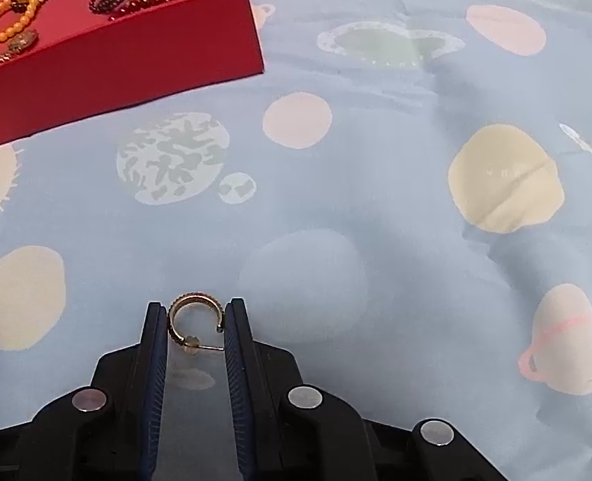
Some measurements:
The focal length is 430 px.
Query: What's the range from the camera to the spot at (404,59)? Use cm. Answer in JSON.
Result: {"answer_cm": 19}
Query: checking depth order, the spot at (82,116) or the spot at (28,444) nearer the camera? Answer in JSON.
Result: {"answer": "spot at (28,444)"}
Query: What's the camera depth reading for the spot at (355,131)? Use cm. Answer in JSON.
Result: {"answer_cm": 17}
